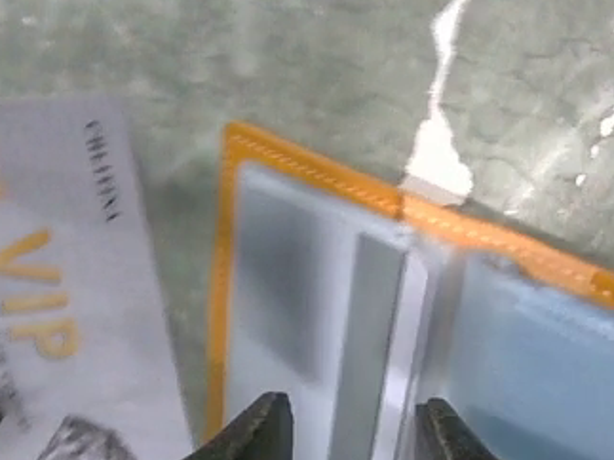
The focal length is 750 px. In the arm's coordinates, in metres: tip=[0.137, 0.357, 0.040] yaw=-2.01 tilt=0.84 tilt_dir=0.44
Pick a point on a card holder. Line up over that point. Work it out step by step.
Card holder: pixel (364, 301)
Spot straight below the gripper: (440, 363)
Error right in the image ≈ -0.021 m
Error up in the image ≈ 0.010 m
Image right, in the arm's axes = (cos(yaw), sin(yaw)) = (cos(-2.01), sin(-2.01)) = (-0.425, -0.905)
Image up, in the arm's axes = (-sin(yaw), cos(yaw)) = (0.905, -0.425)
Move = error right · image right + error up · image up = -0.021 · (-0.425, -0.905) + 0.010 · (0.905, -0.425) = (0.018, 0.015) m
New position = tip + move = (0.137, 0.357) + (0.018, 0.015) = (0.155, 0.372) m
Length of the move = √(0.018² + 0.015²) = 0.023 m
Lined up before moving (within 0.02 m)? 0.023 ≥ 0.02, so no
